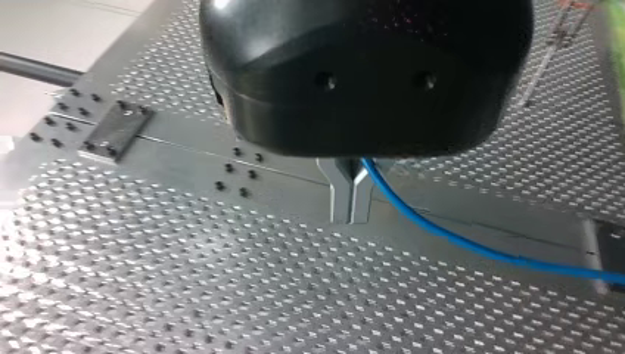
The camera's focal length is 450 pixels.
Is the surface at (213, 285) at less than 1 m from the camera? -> Yep.
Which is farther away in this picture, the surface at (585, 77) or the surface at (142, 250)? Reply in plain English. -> Looks like the surface at (585, 77).
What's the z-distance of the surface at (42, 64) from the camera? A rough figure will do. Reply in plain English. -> About 0.69 m from the camera.
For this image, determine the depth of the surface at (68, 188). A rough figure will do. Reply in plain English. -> Roughly 0.52 m from the viewpoint.
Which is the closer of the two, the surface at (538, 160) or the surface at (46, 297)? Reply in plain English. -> The surface at (46, 297) is closer.
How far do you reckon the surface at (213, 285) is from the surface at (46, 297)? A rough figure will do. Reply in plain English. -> Close to 0.16 m.
